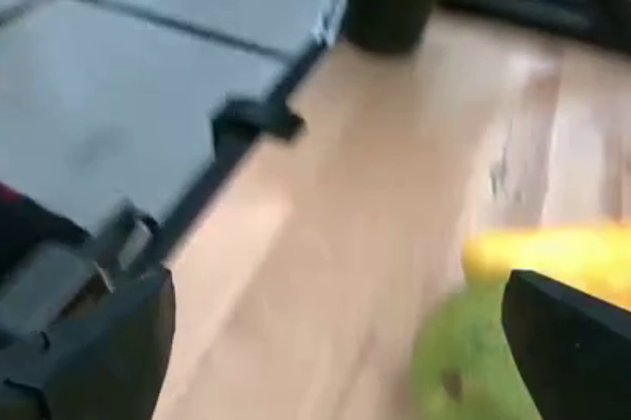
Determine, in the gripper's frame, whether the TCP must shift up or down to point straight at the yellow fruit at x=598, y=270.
Go down.
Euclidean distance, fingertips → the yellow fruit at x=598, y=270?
Around 17.6 centimeters to the yellow fruit at x=598, y=270.
